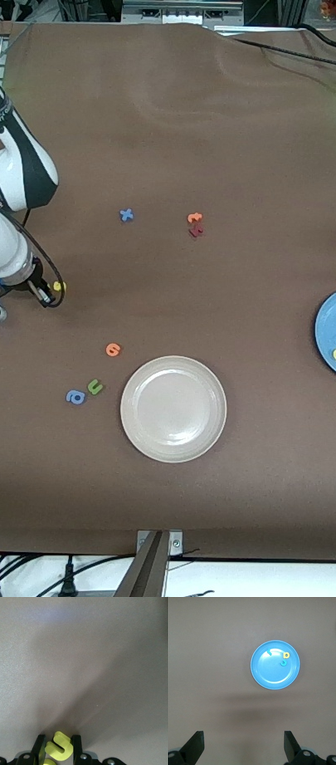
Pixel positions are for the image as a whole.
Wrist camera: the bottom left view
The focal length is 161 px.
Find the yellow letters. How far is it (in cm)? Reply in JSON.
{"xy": [57, 746], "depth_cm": 15.6}
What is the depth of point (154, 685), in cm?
14.6
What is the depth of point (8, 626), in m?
0.134
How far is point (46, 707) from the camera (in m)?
0.149
